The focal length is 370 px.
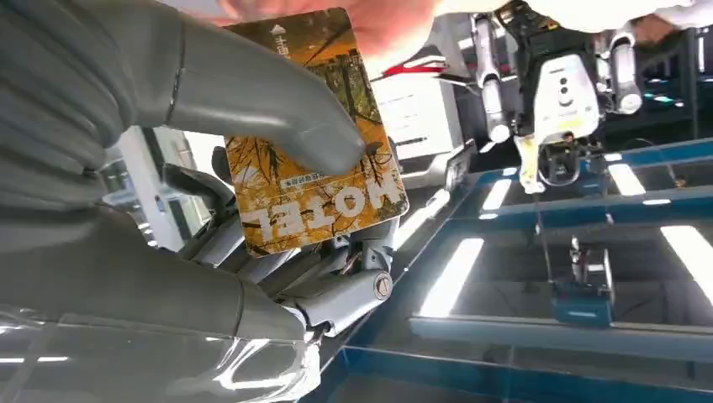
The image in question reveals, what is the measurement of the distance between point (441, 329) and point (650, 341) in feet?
3.645

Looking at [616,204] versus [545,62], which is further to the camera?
[616,204]

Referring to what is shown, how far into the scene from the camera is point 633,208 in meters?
3.568

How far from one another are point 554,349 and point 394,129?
6204 mm

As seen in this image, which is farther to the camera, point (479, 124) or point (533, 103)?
point (479, 124)

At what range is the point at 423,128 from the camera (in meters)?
7.680

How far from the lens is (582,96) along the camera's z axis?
1624mm

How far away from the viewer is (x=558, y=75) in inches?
63.62

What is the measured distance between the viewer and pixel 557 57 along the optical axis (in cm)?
160.6

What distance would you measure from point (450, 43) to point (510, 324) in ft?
7.949

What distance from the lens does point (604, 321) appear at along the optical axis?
5.870 ft

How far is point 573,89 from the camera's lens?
1.623 metres

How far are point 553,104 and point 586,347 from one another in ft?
4.429

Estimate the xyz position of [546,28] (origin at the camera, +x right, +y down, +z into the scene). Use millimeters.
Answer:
(863, -806, 1645)

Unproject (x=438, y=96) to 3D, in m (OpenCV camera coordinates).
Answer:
(1.690, -2.246, 7.527)

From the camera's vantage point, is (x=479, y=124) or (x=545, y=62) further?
(x=479, y=124)

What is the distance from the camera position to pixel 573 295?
1.858 m
